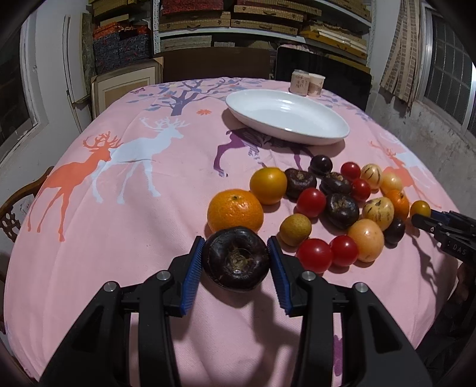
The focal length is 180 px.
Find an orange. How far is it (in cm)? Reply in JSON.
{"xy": [235, 210], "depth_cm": 13.8}
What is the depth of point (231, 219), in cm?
13.6
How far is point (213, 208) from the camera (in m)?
0.143
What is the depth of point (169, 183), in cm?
20.0
